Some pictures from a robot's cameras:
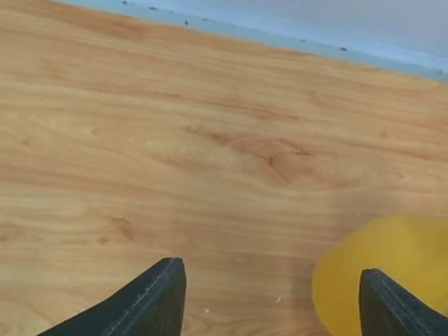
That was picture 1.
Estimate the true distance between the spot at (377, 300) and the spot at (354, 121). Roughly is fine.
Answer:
Roughly 47 cm.
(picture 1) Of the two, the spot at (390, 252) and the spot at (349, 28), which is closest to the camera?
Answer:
The spot at (390, 252).
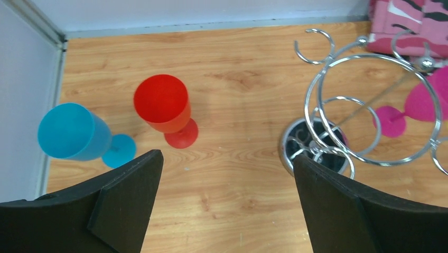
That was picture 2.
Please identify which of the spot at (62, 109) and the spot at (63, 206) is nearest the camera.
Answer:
The spot at (63, 206).
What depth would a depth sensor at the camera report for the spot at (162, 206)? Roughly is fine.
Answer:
Roughly 45 cm.
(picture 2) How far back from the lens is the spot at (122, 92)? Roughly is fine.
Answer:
Roughly 52 cm.
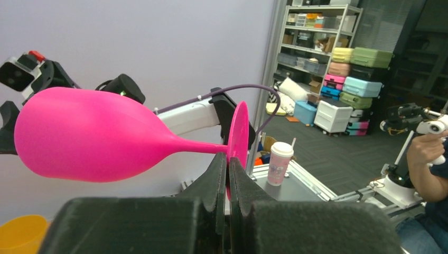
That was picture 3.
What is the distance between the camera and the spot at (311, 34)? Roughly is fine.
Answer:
Roughly 445 cm.
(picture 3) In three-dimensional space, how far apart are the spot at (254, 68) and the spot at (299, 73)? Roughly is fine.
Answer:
Roughly 433 cm.
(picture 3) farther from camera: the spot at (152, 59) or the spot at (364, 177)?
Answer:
The spot at (364, 177).
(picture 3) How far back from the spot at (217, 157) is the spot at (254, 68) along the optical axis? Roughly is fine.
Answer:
Roughly 70 cm.
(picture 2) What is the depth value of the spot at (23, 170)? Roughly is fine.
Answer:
Roughly 47 cm.
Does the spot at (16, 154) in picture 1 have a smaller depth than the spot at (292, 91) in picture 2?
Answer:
Yep.
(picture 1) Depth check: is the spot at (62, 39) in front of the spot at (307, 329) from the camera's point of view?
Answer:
Nope.
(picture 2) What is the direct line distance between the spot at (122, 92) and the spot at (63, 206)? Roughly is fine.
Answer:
Roughly 51 cm.
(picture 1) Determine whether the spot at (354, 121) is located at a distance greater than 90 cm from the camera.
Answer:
Nope.
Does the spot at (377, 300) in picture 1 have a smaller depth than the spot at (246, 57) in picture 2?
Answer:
Yep.
